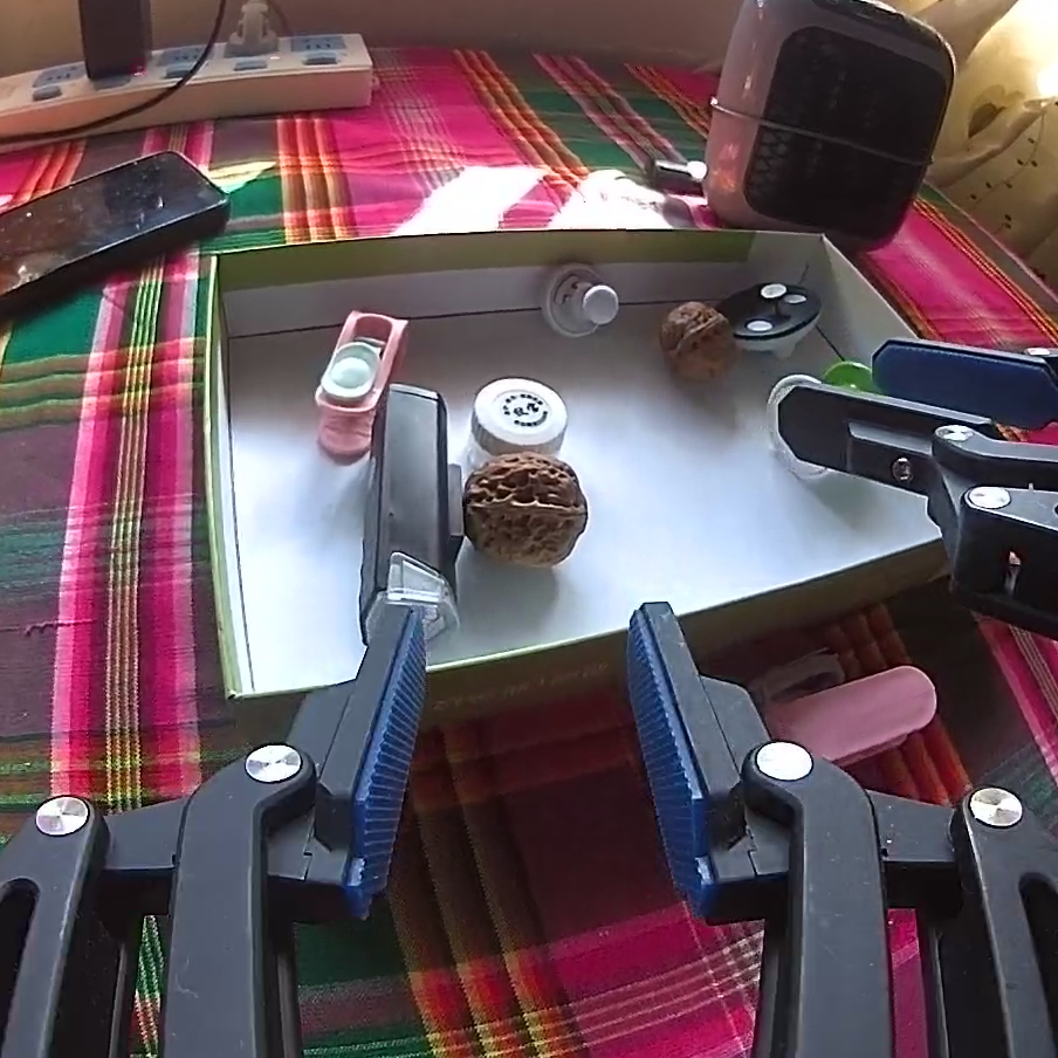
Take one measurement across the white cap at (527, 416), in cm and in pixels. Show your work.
Actual size ≈ 2.8 cm
Opposite edges: (470, 419), (567, 415)
Size in pixels = √((567 - 470)² + (419 - 415)²) = 97 px
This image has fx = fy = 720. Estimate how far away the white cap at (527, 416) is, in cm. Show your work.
Depth = focal length × actual size / size in pixels = 720 × 2.8 / 97 = 20.8 cm
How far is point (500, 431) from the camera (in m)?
0.197
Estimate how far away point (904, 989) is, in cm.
12.2
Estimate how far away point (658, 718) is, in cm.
9.2
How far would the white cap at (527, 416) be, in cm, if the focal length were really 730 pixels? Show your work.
Depth = focal length × actual size / size in pixels = 730 × 2.8 / 97 = 21.1 cm
